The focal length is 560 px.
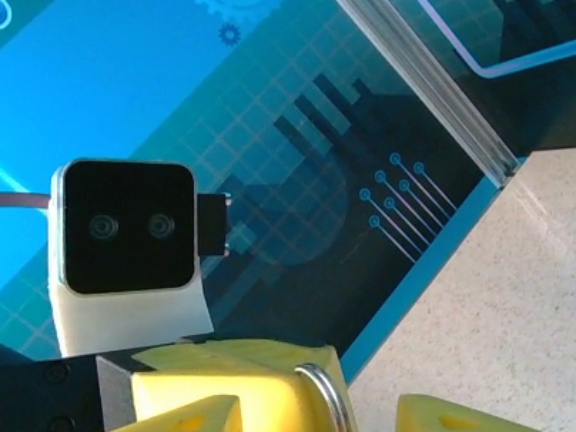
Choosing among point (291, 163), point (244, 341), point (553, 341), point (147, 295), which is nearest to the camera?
point (244, 341)

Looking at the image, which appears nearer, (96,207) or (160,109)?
(96,207)

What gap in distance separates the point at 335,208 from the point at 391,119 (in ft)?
0.531

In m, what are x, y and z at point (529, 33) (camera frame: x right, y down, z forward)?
(0.288, -0.217, 0.650)

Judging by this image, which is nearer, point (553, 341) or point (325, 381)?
point (325, 381)

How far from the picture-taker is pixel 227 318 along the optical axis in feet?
2.516

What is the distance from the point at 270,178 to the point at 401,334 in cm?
27.6

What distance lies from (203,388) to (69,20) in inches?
27.20

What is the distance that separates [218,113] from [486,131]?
0.412m

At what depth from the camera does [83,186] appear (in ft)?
0.556

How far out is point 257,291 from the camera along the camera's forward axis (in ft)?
2.556

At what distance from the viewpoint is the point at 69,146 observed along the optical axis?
2.286ft

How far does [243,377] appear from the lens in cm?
10.8

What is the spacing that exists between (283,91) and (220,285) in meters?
0.282

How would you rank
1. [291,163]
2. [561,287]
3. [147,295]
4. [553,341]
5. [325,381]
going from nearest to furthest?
[325,381]
[147,295]
[553,341]
[561,287]
[291,163]

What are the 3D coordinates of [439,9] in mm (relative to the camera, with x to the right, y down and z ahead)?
(202, -275, 732)

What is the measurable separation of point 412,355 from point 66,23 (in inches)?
23.23

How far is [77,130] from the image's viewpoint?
69.9 cm

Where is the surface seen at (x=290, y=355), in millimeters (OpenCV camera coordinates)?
(1, 32, 127)

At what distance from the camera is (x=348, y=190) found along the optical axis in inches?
32.19

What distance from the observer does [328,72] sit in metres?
0.801

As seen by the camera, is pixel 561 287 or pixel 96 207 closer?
pixel 96 207

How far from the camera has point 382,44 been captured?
2.664 ft
